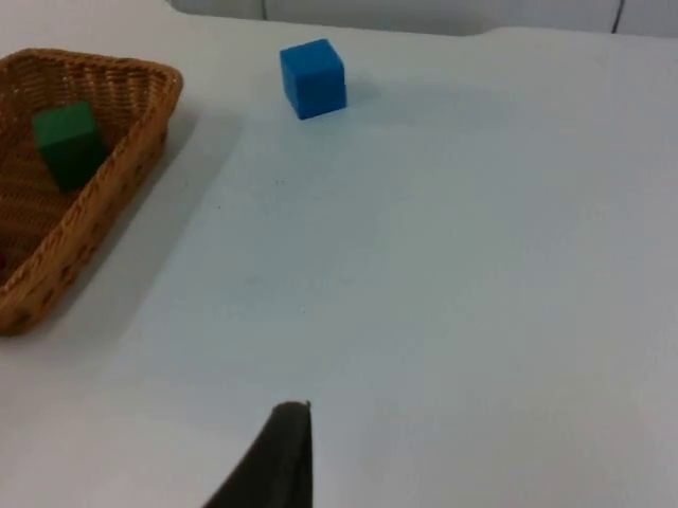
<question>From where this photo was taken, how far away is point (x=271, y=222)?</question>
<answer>Its depth is about 54.3 cm.</answer>
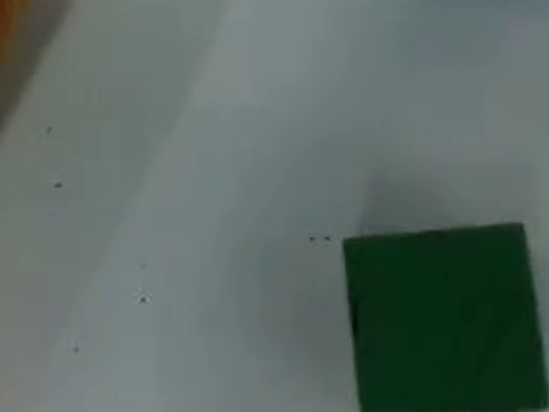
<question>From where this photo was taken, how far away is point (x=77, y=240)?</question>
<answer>Its depth is about 39.8 cm.</answer>
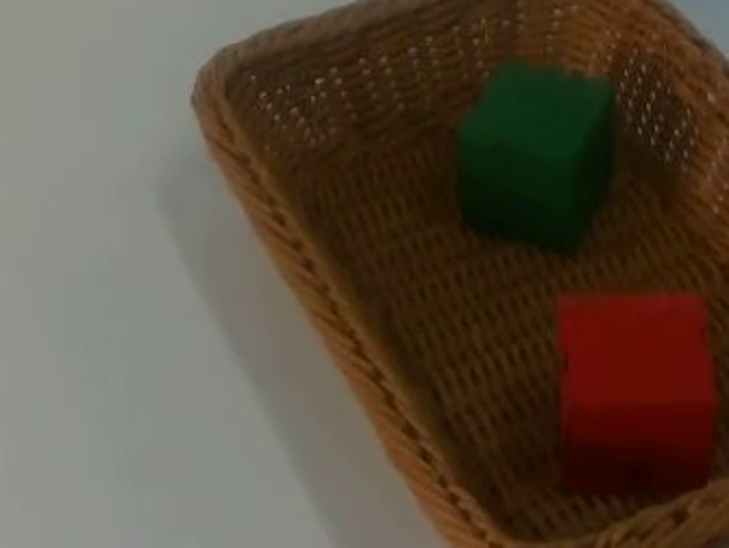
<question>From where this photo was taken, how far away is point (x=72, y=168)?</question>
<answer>Its depth is about 61.8 cm.</answer>
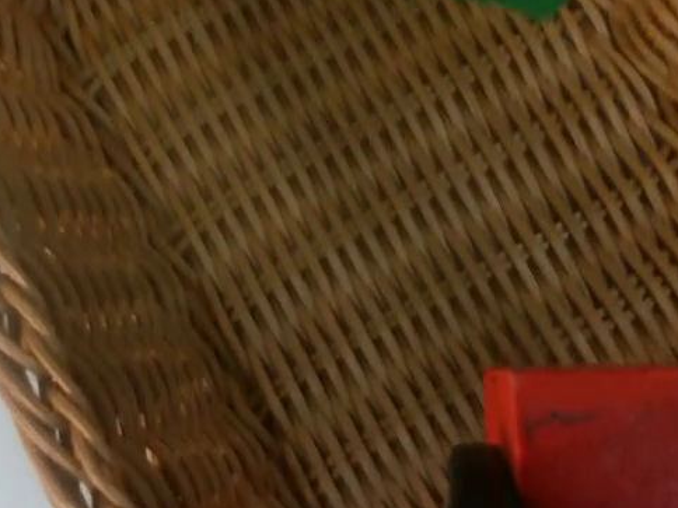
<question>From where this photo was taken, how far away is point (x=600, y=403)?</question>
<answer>Its depth is about 10.1 cm.</answer>
